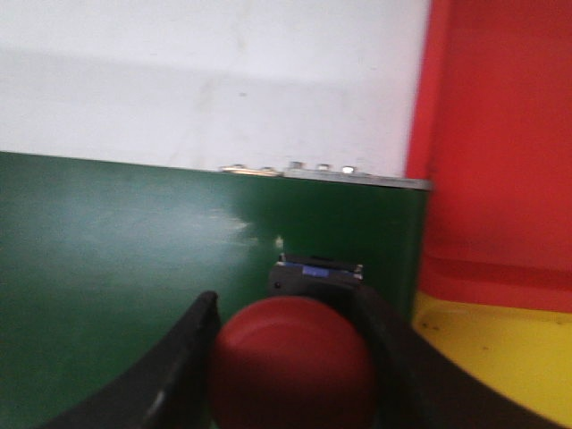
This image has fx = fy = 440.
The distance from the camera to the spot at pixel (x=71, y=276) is 8.6 in.
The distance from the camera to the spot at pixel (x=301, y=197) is 8.8 in.
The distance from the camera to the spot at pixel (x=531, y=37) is 11.7 in.
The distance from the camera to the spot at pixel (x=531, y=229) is 11.4 in.
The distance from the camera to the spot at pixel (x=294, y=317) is 3.8 in.
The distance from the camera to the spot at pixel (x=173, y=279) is 8.7 in.
